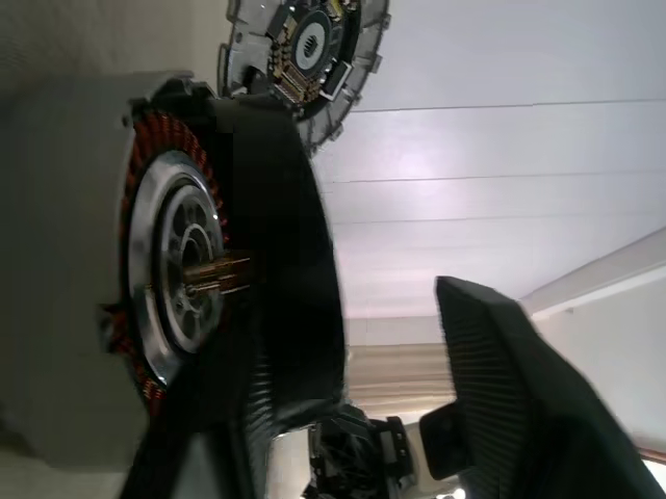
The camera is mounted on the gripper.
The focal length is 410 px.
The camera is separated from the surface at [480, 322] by 8 cm.
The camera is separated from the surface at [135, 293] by 8 cm.
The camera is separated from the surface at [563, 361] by 7 cm.
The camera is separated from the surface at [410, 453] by 28 cm.
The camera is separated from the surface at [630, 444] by 7 cm.
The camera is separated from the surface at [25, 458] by 10 cm.
